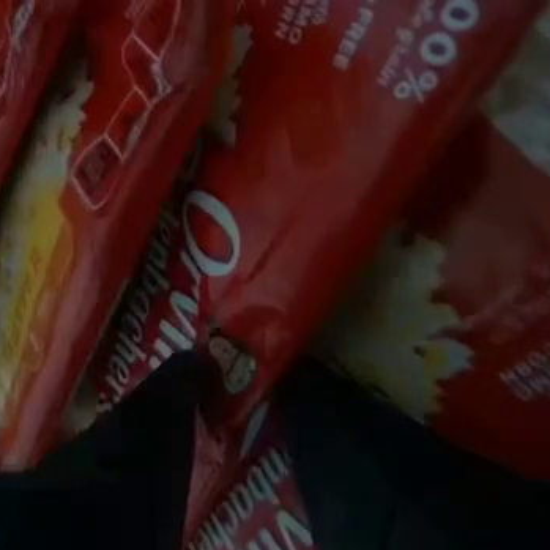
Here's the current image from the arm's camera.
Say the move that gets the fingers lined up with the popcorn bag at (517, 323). 3.5 cm right, then 2.7 cm up
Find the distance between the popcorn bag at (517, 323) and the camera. about 7.1 cm
